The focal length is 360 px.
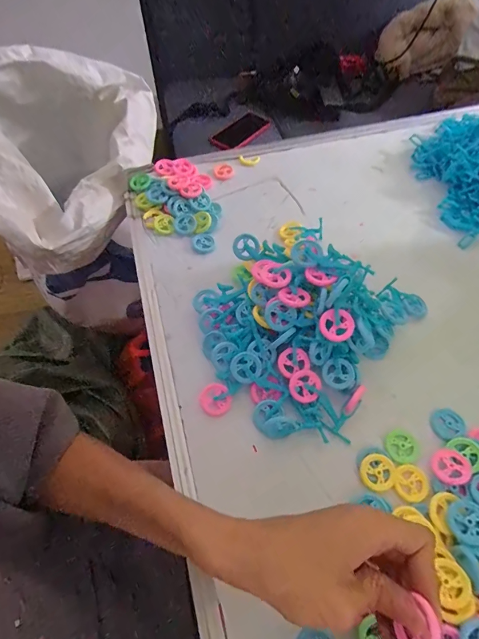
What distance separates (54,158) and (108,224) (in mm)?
498

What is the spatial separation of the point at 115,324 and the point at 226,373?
51.3cm

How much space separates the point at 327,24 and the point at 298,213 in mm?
729

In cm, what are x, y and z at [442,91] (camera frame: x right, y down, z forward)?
(52.0, -58.5, 91.2)

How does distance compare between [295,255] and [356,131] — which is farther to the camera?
[356,131]

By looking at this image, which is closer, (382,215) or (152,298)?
(152,298)

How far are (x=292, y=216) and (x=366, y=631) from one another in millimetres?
429

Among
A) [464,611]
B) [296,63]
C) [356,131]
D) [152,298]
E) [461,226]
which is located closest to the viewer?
[464,611]

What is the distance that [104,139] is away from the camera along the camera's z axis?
81.2 cm

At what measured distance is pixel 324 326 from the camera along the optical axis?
12.52 inches

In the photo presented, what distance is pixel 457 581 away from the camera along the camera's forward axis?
25.7cm

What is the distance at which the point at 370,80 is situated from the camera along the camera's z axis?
102.8 cm

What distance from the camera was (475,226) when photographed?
46.3 centimetres

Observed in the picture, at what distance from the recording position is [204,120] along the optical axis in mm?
899

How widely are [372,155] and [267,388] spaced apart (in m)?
0.412

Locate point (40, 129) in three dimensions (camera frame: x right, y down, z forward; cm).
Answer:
(-40.9, -39.2, 73.5)

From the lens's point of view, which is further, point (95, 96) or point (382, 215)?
point (95, 96)

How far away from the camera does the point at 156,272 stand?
43.5cm

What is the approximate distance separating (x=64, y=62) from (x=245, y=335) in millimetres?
633

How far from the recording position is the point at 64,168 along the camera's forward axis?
2.961 feet

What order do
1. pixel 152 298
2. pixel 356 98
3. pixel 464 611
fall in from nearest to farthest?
pixel 464 611 → pixel 152 298 → pixel 356 98

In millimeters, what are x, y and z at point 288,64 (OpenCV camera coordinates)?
(125, -654, 913)

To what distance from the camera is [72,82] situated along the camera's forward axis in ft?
2.032
